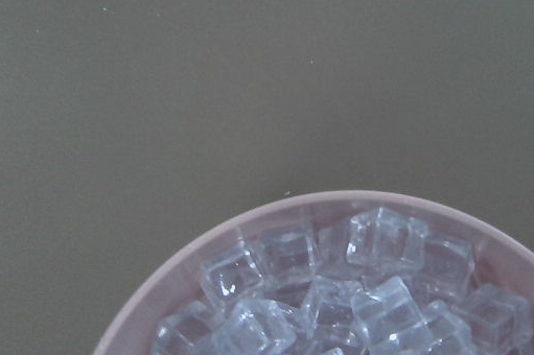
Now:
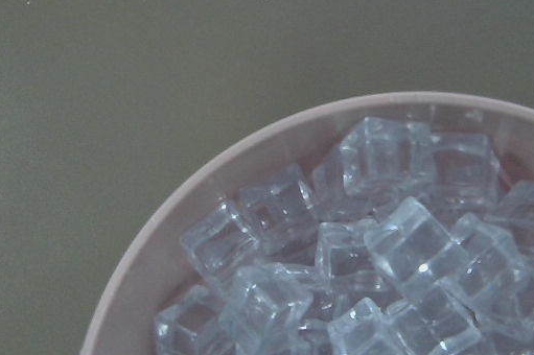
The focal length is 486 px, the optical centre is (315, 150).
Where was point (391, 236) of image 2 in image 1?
[374, 306]
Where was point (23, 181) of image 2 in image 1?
[57, 162]
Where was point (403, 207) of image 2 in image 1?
[390, 283]
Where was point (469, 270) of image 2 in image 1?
[430, 349]
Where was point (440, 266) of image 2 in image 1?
[407, 340]
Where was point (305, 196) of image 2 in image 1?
[310, 249]
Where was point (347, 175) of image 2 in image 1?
[351, 245]
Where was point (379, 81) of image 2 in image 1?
[390, 159]
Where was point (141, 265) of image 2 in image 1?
[167, 278]
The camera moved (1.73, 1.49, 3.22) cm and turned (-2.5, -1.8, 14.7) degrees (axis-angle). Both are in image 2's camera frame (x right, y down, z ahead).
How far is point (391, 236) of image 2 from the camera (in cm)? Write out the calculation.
In image 1: (374, 306)
Lens distortion: small
Without the rotation = (374, 306) rotated by (2.5, 1.8, -14.7) degrees = (423, 262)
Parallax in x = 423 - 391 = 32 px
Pixels from centre = 423 - 315 = 108 px
Depth = (focal length × move right - pixels from centre × move ahead) / parallax = (486 × 1.73 - 108 × 3.22) / 32 = (840.78 - 347.76) / 32 = 493.02 / 32 = 15.4 cm
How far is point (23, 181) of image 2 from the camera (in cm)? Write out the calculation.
In image 1: (57, 162)
Lens distortion: small
Without the rotation = (57, 162) rotated by (2.5, 1.8, -14.7) degrees = (85, 203)
Parallax in x = 85 - 23 = 62 px
Pixels from centre = 85 - 315 = -230 px
Depth = (focal length × move right - pixels from centre × move ahead) / parallax = (486 × 1.73 - (-230) × 3.22) / 62 = (840.78 - (-740.6)) / 62 = 1581.38 / 62 = 25.5 cm
